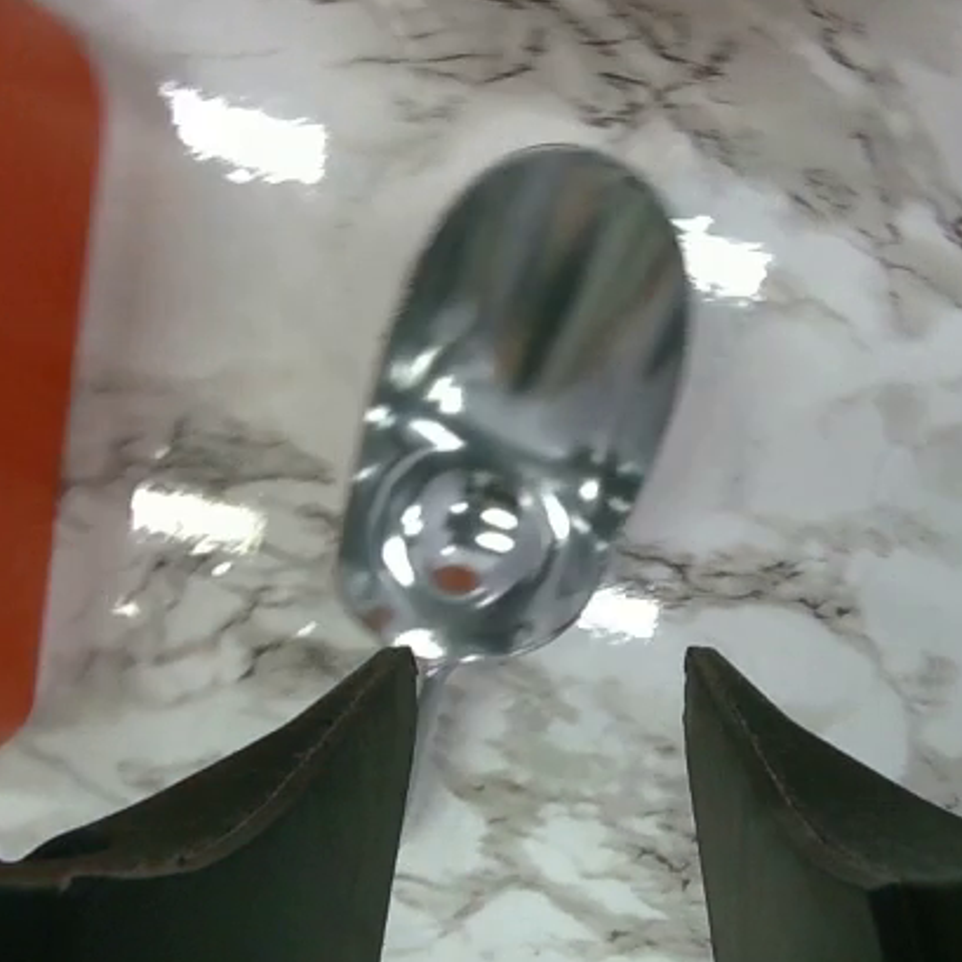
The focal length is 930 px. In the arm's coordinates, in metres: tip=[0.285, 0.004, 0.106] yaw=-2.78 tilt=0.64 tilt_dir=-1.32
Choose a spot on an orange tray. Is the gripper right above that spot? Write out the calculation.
Orange tray: at (5, 137)
Going straight down, the gripper lands at: (532, 542)
Gap right in the image: about -0.095 m
Gap up in the image: about 0.090 m
Image right, in the arm's axes = (cos(yaw), sin(yaw)) = (cos(-2.78), sin(-2.78)) = (-0.935, -0.354)
Image up, in the arm's axes = (-sin(yaw), cos(yaw)) = (0.354, -0.935)
Move = gap right * image right + gap up * image up = -0.095 * (-0.935, -0.354) + 0.090 * (0.354, -0.935) = (0.121, -0.051) m
Goal = tip + move = (0.285, 0.004) + (0.121, -0.051) = (0.406, -0.047) m
Length of the move = sqrt(0.121^2 + (-0.051)^2) = 0.131 m
Lined up (within 0.02 m)? 0.131 >= 0.02, so no
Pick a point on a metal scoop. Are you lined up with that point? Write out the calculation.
Metal scoop: at (523, 396)
Going straight down, the gripper lands at: (532, 542)
Gap right in the image: about -0.002 m
Gap up in the image: about 0.042 m
Image right, in the arm's axes = (cos(yaw), sin(yaw)) = (cos(-2.78), sin(-2.78)) = (-0.935, -0.354)
Image up, in the arm's axes = (-sin(yaw), cos(yaw)) = (0.354, -0.935)
Move = gap right * image right + gap up * image up = -0.002 * (-0.935, -0.354) + 0.042 * (0.354, -0.935) = (0.017, -0.039) m
Goal = tip + move = (0.285, 0.004) + (0.017, -0.039) = (0.302, -0.035) m
Length of the move = sqrt(0.017^2 + (-0.039)^2) = 0.043 m
Lined up (within 0.02 m)? 0.043 >= 0.02, so no
